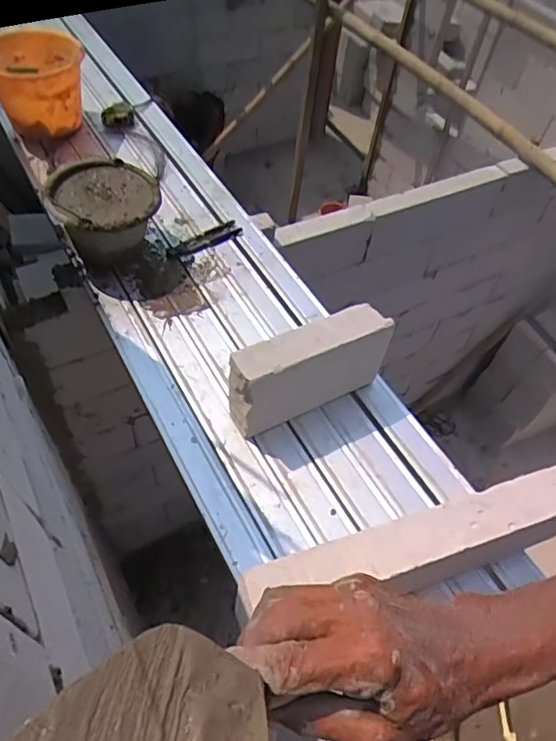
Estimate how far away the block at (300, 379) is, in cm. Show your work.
Edge pixels: (228, 402), (394, 326)
Real size: about 36.0 cm
Size in pixels = sqrt((394 - 228)^2 + (402 - 326)^2) = 183 px
Focal length: about 540 px
Distance from the camera = focal length * real size / size in pixels = 540 * 36.0 / 183 = 106.2 cm
